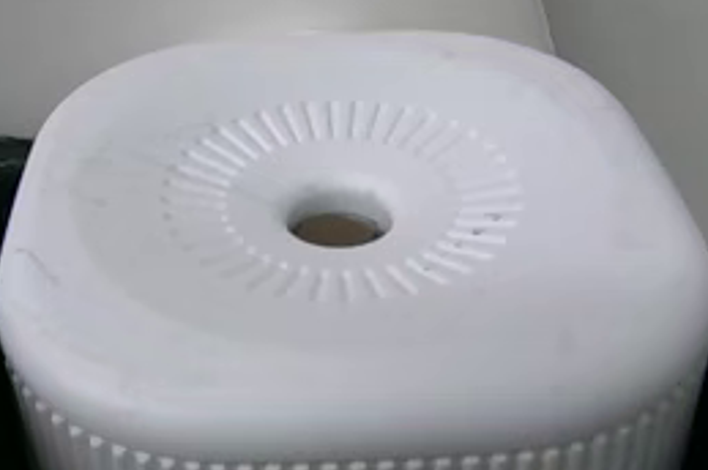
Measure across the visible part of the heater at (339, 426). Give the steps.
True span ≈ 4.8 cm
Endpoints: (24, 430), (688, 423)
Apparent span = √((688 − 24)² + (430 − 423)²) = 664 px
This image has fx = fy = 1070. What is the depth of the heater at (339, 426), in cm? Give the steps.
Distance from the camera = focal length × true span ÷ apparent span = 1070 × 4.8 ÷ 664 = 7.7 cm
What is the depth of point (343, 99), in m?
0.101
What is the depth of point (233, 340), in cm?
7.2
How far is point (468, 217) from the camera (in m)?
0.084
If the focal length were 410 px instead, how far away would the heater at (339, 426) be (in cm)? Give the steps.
Distance from the camera = focal length × true span ÷ apparent span = 410 × 4.8 ÷ 664 = 3.0 cm
